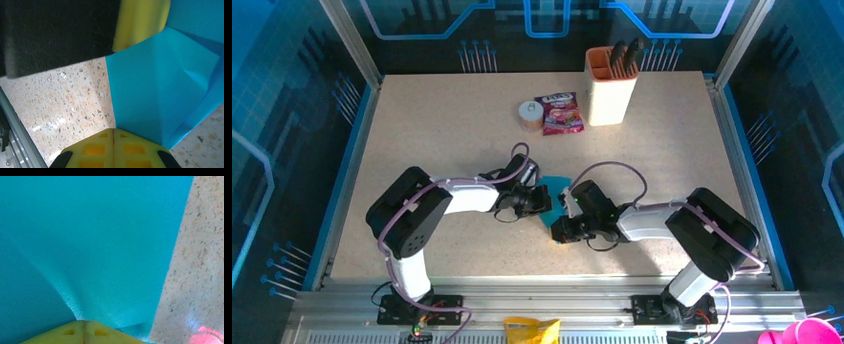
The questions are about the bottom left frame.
To be level with the paper @ (x=69, y=218), the gripper must still advance 0.7cm.
Depth aside, aligning with the paper @ (x=69, y=218) needs a move of 0.5cm left and 4.8cm up.
